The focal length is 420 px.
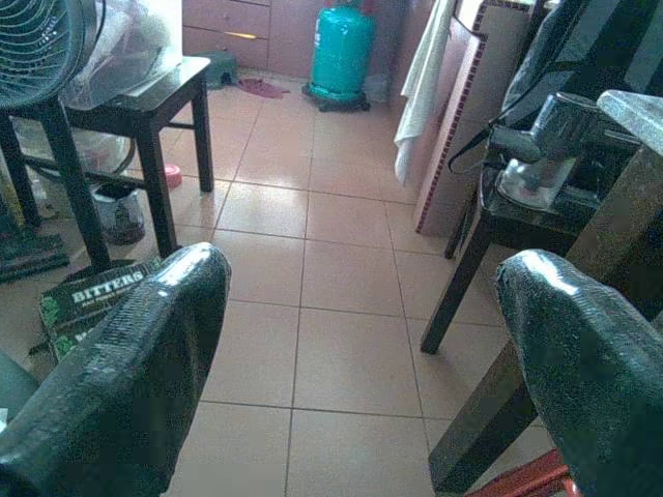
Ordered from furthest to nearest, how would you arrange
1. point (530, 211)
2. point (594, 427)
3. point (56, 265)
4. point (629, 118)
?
point (56, 265), point (530, 211), point (629, 118), point (594, 427)

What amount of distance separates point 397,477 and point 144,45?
1021mm

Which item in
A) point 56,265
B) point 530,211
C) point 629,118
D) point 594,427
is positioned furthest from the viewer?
point 56,265

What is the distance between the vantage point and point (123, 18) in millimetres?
809

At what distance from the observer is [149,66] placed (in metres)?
0.950

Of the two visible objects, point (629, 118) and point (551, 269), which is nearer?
point (551, 269)

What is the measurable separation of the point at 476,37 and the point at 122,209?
3.184ft

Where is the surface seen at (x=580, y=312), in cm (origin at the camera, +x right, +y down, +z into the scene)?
(4.1, 1.2, 7.0)

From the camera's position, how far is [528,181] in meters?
0.777

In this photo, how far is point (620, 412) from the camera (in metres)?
0.062

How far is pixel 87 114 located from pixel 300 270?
23.82 inches

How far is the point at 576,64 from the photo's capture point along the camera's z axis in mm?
820

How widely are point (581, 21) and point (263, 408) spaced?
0.973m

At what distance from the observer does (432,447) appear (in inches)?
32.34

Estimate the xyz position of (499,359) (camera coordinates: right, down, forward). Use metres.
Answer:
(0.227, 0.161, 0.575)

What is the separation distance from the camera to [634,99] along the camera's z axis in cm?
37.9

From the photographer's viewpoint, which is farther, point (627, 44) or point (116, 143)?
point (116, 143)

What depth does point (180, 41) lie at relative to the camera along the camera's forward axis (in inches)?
41.40

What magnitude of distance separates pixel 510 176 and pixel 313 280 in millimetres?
550

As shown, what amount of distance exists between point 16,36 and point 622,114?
2.153ft

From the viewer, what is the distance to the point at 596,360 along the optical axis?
6.6 cm

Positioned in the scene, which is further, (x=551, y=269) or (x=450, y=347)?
(x=450, y=347)

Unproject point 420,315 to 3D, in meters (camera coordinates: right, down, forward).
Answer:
(0.219, 0.185, 1.071)
